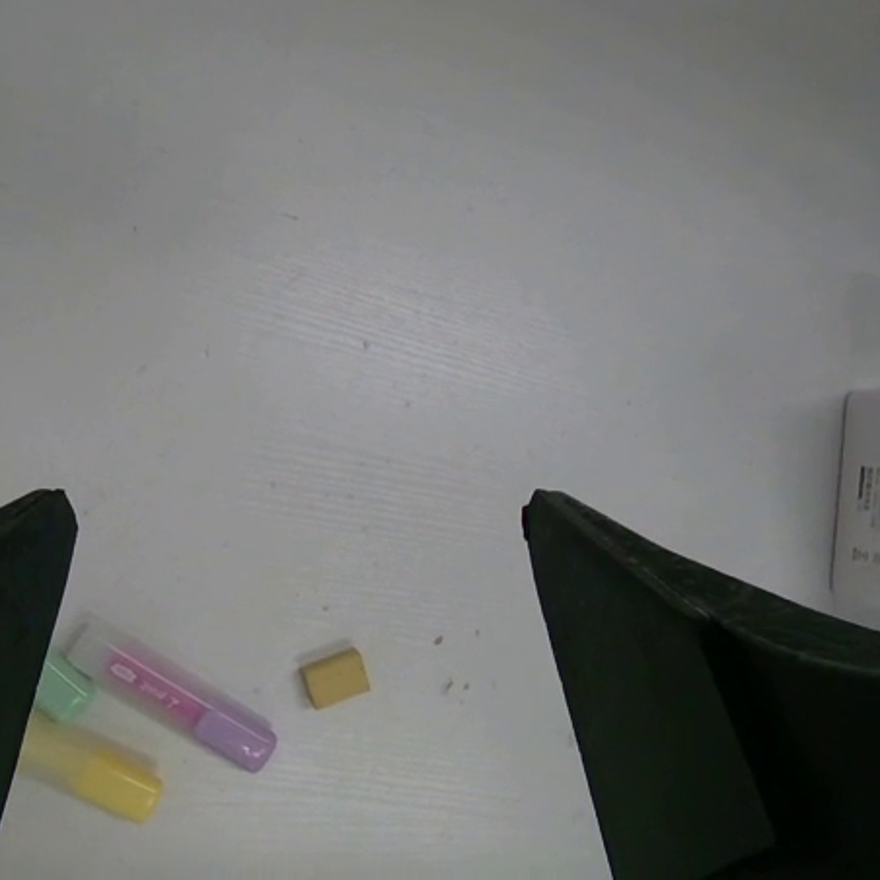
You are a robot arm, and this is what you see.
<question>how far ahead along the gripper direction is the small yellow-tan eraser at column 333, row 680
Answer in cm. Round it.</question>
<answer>around 7 centimetres</answer>
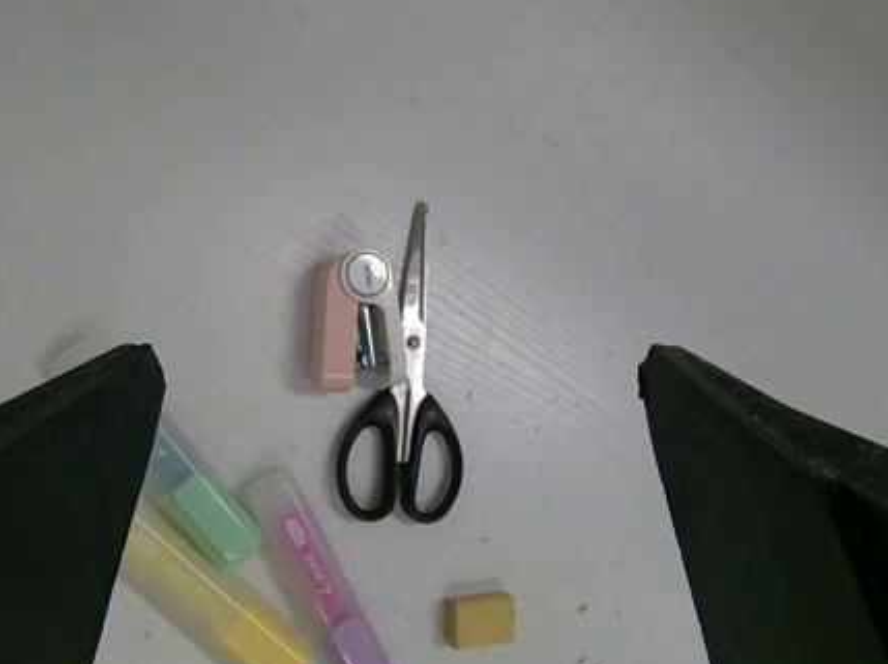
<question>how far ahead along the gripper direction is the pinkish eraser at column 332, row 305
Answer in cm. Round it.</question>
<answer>around 14 centimetres</answer>
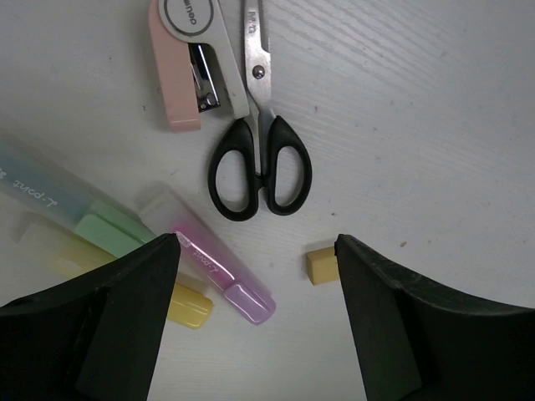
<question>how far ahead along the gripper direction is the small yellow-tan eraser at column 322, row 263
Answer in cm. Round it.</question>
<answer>around 3 centimetres</answer>
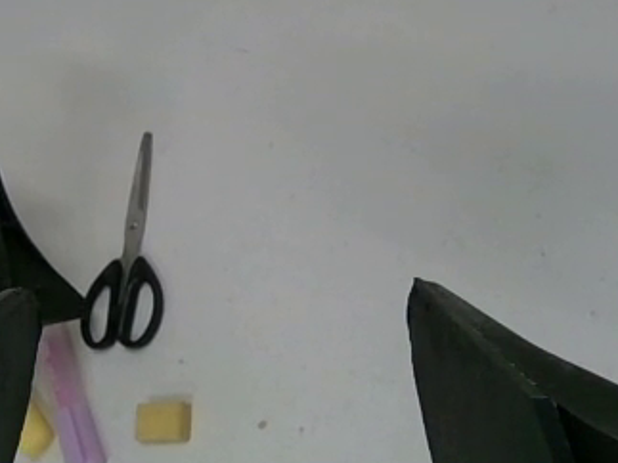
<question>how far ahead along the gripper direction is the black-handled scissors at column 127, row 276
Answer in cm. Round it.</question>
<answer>around 21 centimetres</answer>
